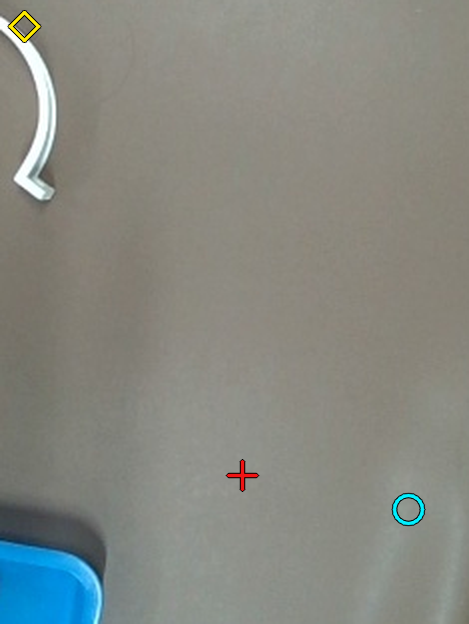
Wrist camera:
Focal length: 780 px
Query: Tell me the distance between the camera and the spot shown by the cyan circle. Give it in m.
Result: In this image, the depth of the spot shown by the cyan circle is roughly 0.64 m.
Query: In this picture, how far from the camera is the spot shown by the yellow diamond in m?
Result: Measured from the camera, the spot shown by the yellow diamond is 0.54 m away.
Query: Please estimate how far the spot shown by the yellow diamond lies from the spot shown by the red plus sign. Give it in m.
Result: distance from the spot shown by the yellow diamond to the spot shown by the red plus sign is roughly 0.38 m
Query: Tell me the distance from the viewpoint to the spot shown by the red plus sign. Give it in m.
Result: Along the camera's viewing axis, the spot shown by the red plus sign is 0.63 m out.
